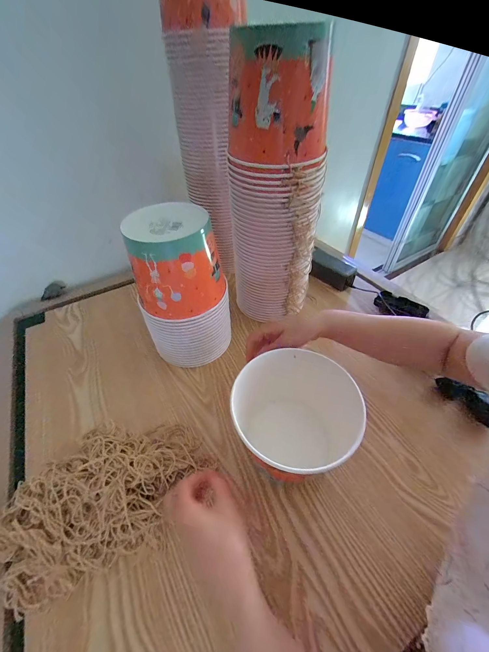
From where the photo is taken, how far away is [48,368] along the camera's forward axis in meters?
0.518

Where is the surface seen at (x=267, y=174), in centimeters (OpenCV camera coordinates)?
(3.3, -21.9, 37.7)

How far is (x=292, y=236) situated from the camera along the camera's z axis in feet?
1.481

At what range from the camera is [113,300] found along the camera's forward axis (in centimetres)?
64.9

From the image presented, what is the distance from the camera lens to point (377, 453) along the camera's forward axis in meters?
0.406

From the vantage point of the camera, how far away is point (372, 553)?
0.327 meters

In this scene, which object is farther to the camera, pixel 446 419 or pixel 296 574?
pixel 446 419

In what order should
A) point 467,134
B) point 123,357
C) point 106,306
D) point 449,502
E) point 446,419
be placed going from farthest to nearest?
point 467,134
point 106,306
point 123,357
point 446,419
point 449,502

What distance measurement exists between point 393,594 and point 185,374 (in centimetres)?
41.8

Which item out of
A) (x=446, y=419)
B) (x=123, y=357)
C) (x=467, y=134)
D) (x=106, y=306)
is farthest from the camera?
(x=467, y=134)

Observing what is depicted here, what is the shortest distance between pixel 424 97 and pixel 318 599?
9.379 feet

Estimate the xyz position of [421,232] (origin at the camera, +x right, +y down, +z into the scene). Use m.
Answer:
(1.450, -0.766, 2.134)

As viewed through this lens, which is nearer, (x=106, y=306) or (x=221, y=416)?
(x=221, y=416)

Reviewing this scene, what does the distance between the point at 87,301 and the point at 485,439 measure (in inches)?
33.54

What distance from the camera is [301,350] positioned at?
38.2 centimetres

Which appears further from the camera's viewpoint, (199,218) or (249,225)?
(249,225)

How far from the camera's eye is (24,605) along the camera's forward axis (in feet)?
0.972

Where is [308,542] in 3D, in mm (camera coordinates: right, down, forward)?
(83, 279, 337)

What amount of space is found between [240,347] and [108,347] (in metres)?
0.280

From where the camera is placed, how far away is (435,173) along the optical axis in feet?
5.721

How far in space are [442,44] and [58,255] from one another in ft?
8.448

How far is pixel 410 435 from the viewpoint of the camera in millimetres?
421

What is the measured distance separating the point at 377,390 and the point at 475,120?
1.992m
